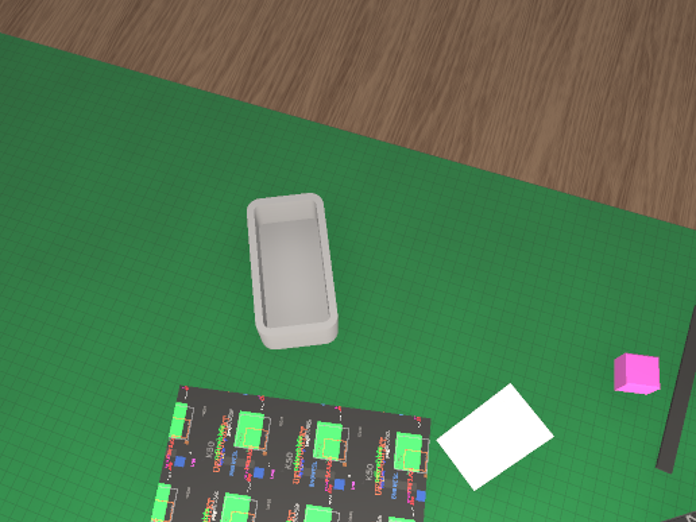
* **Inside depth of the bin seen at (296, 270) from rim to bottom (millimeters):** 39 millimeters
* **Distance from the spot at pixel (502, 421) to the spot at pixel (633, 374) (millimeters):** 121 millimeters
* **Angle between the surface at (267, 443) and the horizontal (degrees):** 0 degrees
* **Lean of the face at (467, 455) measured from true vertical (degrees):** 48 degrees
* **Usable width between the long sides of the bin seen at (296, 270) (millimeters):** 56 millimeters
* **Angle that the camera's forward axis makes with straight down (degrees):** 22 degrees
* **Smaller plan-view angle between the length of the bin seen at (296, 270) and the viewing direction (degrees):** 9 degrees
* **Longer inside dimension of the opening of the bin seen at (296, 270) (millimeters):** 116 millimeters
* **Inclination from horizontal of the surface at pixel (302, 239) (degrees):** 0 degrees
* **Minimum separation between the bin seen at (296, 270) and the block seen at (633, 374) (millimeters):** 242 millimeters
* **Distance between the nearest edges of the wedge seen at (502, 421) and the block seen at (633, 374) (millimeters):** 87 millimeters
